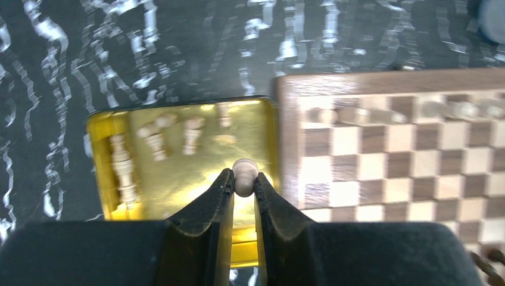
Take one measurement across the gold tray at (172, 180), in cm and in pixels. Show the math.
Actual span: about 18.0 cm
Opposite edges: (96, 168), (277, 151)
Span in pixels = sqrt((277 - 96)^2 + (168 - 151)^2) = 182 px
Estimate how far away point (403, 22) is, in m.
0.280
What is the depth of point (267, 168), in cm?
28.3
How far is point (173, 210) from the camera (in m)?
0.291
